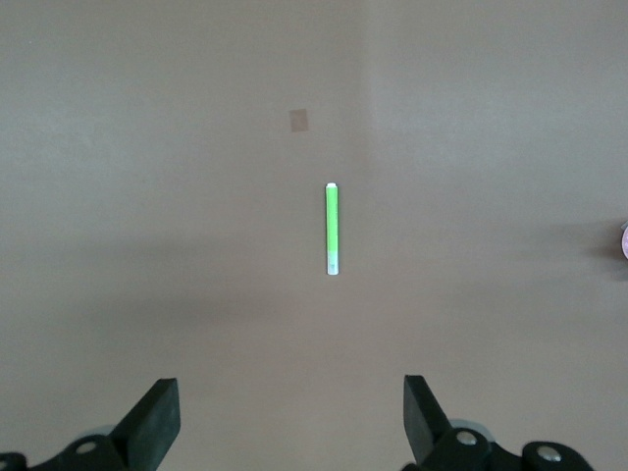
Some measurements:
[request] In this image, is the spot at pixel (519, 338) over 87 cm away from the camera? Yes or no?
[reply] No
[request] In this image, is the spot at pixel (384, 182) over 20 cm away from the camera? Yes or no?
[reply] Yes
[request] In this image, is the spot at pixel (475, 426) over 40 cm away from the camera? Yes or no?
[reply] Yes
